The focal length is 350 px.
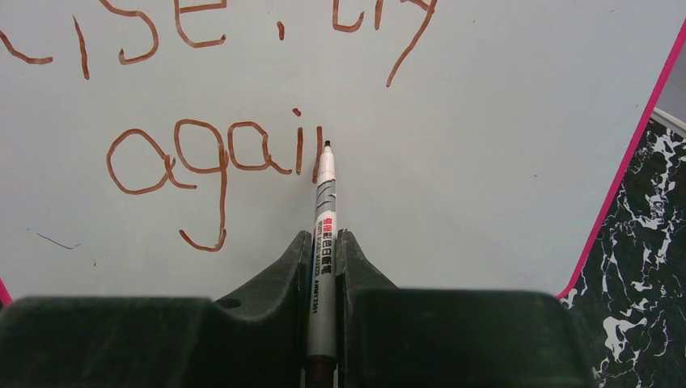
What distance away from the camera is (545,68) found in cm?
18.6

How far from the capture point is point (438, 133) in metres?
0.20

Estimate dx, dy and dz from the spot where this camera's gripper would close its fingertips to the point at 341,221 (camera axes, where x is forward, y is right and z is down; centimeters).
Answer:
(8.3, 0.6, -0.2)

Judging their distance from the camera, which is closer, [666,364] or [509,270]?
[509,270]

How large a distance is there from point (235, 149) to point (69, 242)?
12.0 cm

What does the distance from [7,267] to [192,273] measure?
0.358 feet

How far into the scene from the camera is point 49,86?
171mm

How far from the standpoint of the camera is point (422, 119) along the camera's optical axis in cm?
20.0

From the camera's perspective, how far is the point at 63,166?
191mm

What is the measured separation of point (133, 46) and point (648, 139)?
54.4 cm

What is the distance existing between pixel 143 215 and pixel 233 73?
10.3 cm

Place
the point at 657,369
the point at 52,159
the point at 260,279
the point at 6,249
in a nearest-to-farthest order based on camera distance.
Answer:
the point at 260,279
the point at 52,159
the point at 6,249
the point at 657,369

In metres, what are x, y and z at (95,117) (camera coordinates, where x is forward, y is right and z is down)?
(0.181, -0.130, -0.042)

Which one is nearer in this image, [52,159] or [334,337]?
[334,337]

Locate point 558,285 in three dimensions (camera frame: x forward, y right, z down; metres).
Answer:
(0.257, 0.159, 0.065)

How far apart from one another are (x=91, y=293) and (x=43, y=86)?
0.14 meters

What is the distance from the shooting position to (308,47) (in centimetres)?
18.3

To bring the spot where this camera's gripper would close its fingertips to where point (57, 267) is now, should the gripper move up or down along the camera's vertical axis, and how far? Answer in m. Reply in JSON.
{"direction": "down", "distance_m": 0.027}

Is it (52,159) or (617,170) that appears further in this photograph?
(617,170)

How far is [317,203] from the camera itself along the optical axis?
16.4 centimetres

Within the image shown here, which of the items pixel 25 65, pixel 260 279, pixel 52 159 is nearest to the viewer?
pixel 260 279

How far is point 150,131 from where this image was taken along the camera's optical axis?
189 millimetres

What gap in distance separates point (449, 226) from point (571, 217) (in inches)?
3.15

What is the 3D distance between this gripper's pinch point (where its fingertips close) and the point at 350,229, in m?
0.09

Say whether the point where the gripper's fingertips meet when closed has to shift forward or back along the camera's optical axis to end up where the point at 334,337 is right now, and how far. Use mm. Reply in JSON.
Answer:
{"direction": "back", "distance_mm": 51}

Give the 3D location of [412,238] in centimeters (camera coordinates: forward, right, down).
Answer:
(23.8, 4.7, 2.7)

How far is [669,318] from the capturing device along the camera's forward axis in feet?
1.13
